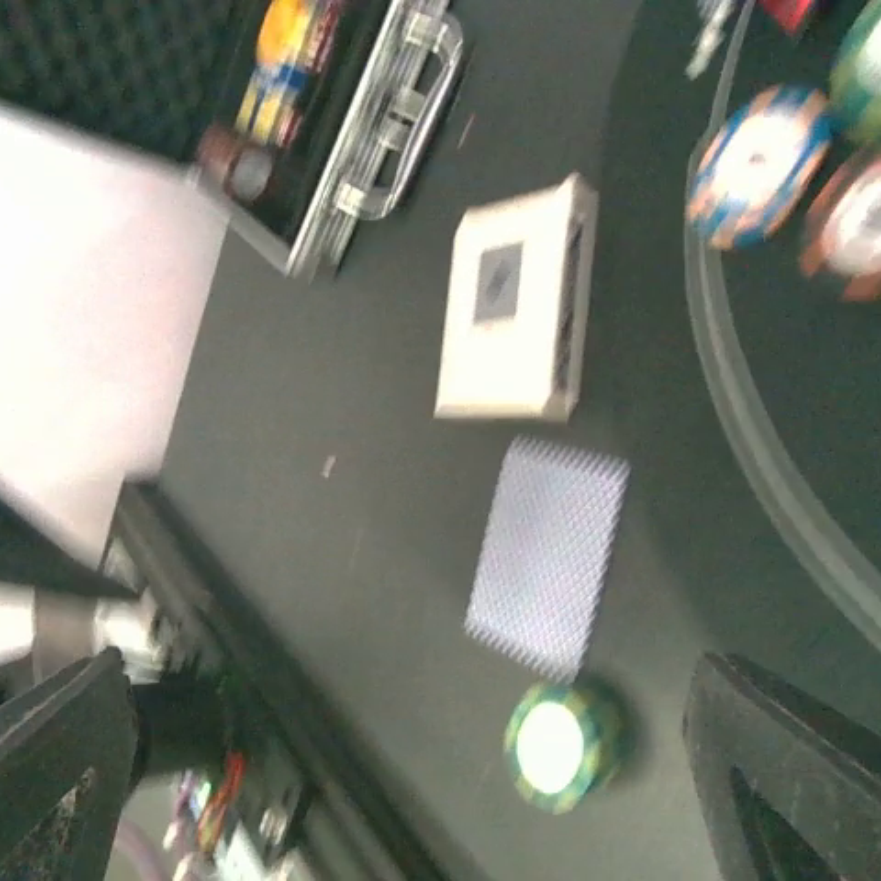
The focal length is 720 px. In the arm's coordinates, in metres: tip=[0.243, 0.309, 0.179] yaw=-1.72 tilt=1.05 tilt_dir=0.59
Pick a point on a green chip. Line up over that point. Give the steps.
Green chip: pixel (562, 744)
Going straight down, the gripper lands at: (875, 650)
Error right in the image ≈ -0.098 m
Error up in the image ≈ -0.035 m
Image right, in the arm's axes = (cos(yaw), sin(yaw)) = (cos(-1.72), sin(-1.72)) = (-0.149, -0.989)
Image up, in the arm's axes = (-sin(yaw), cos(yaw)) = (0.989, -0.149)
Move = error right · image right + error up · image up = -0.098 · (-0.149, -0.989) + (-0.035) · (0.989, -0.149) = (-0.020, 0.102) m
Target = tip + move = (0.243, 0.309) + (-0.020, 0.102) = (0.223, 0.411) m
Distance to move = √((-0.020)² + 0.102²) = 0.104 m
Lined up before moving (within 0.02 m)? 0.104 ≥ 0.02, so no
